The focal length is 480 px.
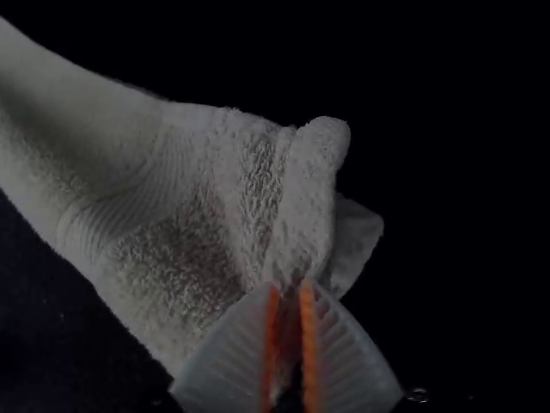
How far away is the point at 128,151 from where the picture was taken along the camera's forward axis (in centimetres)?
17.1

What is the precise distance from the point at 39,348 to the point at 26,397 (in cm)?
4.9

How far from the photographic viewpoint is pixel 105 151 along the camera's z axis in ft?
0.564

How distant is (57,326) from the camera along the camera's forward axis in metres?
0.239

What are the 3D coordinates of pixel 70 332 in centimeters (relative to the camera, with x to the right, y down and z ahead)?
(-11.7, 6.5, 23.3)

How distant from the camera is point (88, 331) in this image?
0.227 metres

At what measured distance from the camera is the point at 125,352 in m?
0.216

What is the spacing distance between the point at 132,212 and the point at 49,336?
139mm

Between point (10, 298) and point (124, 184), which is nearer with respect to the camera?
point (124, 184)

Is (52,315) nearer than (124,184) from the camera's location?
No

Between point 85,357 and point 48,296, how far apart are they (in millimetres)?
45

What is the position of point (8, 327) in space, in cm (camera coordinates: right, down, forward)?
(-18.5, 7.6, 26.1)

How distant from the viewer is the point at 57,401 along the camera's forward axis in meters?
0.238

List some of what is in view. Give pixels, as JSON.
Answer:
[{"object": "towel", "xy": [173, 259]}]

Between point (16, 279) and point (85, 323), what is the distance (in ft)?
0.243

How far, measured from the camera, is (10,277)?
0.262 meters

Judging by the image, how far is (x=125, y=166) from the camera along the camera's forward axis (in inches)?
6.65
